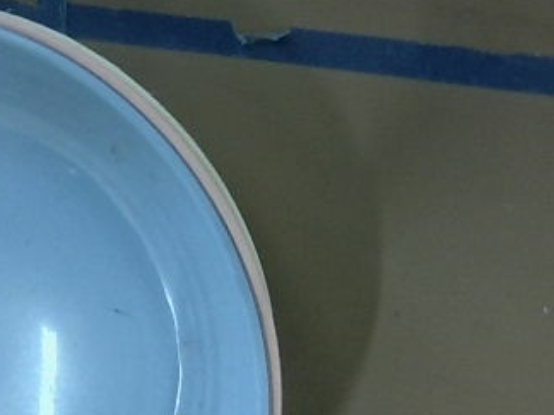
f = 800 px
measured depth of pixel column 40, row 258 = 24.3 cm.
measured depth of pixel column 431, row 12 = 21.8 cm.
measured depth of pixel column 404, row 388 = 24.4 cm.
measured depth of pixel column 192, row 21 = 22.6 cm.
